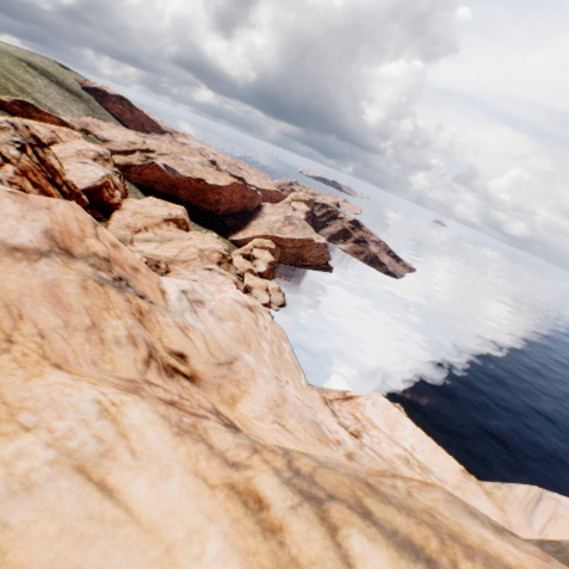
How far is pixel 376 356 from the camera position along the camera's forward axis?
6406 cm

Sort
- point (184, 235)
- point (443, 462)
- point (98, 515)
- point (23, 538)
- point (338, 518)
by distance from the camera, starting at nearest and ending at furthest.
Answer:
point (23, 538) → point (98, 515) → point (338, 518) → point (443, 462) → point (184, 235)

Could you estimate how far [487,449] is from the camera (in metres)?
53.4

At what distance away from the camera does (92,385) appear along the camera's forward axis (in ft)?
19.3

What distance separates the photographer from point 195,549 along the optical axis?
14.7ft

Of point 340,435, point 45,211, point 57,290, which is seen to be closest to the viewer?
point 57,290

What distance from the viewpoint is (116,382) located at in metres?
6.53

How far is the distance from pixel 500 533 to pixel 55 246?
9567 mm

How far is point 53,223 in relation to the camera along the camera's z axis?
8.45 m

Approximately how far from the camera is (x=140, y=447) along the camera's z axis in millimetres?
5307

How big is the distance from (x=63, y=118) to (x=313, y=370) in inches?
2534

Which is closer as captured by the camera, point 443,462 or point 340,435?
point 340,435

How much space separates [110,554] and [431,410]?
191 ft

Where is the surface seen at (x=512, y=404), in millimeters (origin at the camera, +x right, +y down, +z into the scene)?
(37899, 20069, 68896)

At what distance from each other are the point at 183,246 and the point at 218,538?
4805 centimetres

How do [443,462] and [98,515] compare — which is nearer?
[98,515]

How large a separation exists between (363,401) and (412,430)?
2252 mm

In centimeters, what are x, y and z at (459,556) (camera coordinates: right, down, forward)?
(223, 350, 533)

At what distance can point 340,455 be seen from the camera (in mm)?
10618

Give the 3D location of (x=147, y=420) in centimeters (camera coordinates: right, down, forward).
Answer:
(-214, 209, 583)

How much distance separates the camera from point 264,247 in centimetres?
7682

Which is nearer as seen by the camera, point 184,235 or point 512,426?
point 184,235

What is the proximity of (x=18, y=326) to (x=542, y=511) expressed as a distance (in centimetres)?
1491
